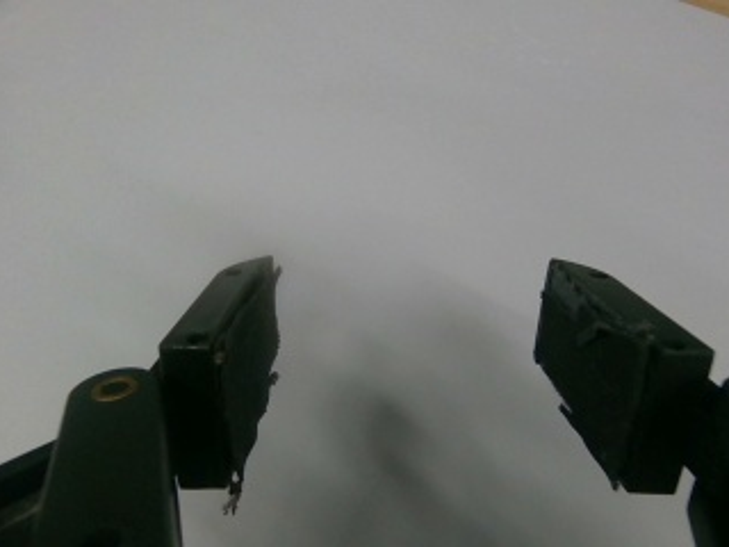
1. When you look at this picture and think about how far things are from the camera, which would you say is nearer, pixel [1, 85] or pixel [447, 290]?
pixel [447, 290]
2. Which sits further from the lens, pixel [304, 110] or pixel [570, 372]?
pixel [304, 110]
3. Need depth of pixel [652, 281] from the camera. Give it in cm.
16.9 cm
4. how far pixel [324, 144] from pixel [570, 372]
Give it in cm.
13.0 cm
